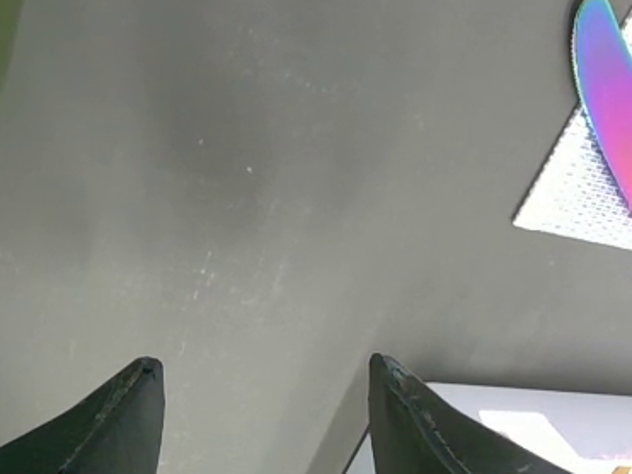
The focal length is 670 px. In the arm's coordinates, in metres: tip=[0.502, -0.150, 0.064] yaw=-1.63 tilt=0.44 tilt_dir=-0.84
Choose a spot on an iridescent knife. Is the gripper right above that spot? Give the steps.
Iridescent knife: at (622, 118)
Going straight down, the gripper lands at: (217, 281)
Offset right in the image ≈ 0.118 m
Offset up in the image ≈ 0.035 m
Image right, in the arm's axes = (cos(yaw), sin(yaw)) = (cos(-1.63), sin(-1.63)) = (-0.059, -0.998)
Image up, in the arm's axes = (-sin(yaw), cos(yaw)) = (0.998, -0.059)
Move = offset right * image right + offset up * image up = 0.118 * (-0.059, -0.998) + 0.035 * (0.998, -0.059) = (0.028, -0.120) m
New position = tip + move = (0.502, -0.150) + (0.028, -0.120) = (0.530, -0.270) m
Distance to move = sqrt(0.028^2 + (-0.120)^2) = 0.123 m
Lined up (within 0.02 m)? 0.123 >= 0.02, so no
